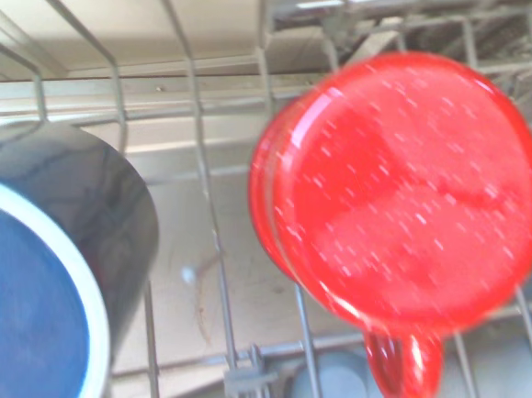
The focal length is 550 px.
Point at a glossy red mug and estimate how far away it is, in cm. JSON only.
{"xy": [397, 184], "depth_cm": 15.6}
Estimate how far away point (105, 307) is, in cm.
13.4
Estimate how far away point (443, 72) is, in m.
0.157
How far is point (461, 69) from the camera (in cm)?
15.8
